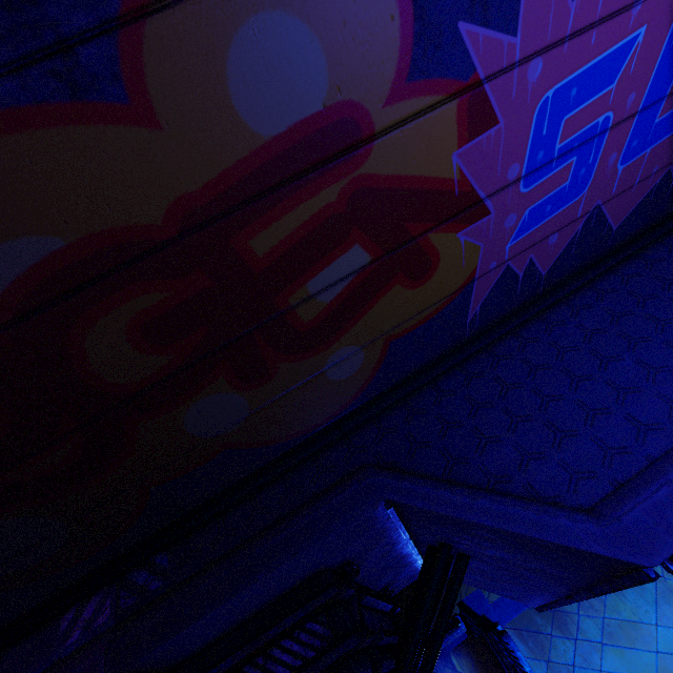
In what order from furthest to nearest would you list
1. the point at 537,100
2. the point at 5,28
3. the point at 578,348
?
the point at 578,348 → the point at 537,100 → the point at 5,28

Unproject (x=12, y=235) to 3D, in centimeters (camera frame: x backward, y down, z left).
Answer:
(-164, -50, 158)

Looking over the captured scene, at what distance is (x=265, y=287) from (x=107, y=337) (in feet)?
3.45

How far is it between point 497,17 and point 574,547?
3.76 m

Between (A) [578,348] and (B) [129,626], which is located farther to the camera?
(A) [578,348]

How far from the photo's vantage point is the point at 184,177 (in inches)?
71.6

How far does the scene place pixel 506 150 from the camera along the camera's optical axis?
2678 millimetres

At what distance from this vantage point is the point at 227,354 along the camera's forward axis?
2.66 m

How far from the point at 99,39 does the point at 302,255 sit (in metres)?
1.42

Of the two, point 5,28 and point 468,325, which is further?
point 468,325

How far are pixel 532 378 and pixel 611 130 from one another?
8.06 feet

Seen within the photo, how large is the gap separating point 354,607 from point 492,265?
4149mm

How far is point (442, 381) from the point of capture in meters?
4.03

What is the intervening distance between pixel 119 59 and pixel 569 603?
6.91 metres

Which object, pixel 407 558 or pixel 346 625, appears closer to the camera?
pixel 346 625

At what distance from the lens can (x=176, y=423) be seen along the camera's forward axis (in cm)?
284

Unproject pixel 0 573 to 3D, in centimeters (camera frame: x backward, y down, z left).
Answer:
(-298, 210, 298)

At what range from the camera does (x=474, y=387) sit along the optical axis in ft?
12.7

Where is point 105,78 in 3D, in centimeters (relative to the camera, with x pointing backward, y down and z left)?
(-147, -113, 101)

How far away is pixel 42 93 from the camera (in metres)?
1.41

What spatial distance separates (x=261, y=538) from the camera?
3377 mm

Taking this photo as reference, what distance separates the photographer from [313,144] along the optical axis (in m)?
2.01

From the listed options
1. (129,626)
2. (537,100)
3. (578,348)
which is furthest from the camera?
(578,348)
